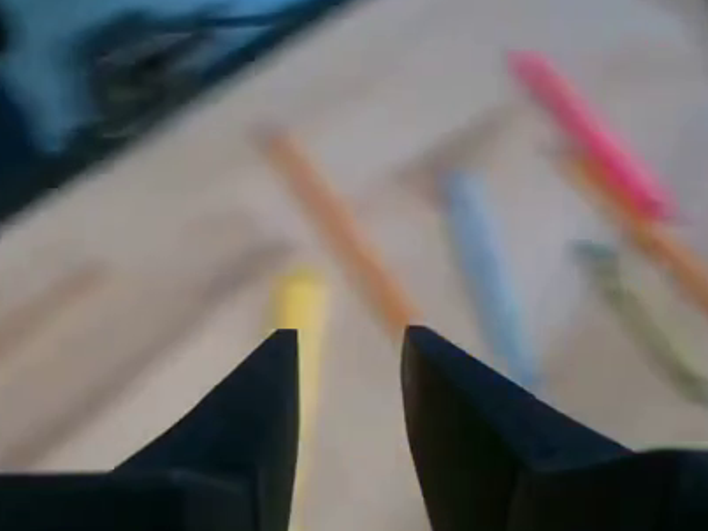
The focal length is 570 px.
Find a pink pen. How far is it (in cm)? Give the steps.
Pixel: (582, 125)
Edges: (520, 52), (665, 219)
Span in pixels = sqrt((665 - 520)^2 + (219 - 52)^2) = 221 px
Actual span: about 13.8 cm
Distance from the camera = focal length * actual span / span in pixels = 570 * 13.8 / 221 = 35.6 cm
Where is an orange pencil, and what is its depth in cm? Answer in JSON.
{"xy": [659, 245], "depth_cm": 30.7}
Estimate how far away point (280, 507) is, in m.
0.077
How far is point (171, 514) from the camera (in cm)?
3.6
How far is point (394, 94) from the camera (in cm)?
33.6
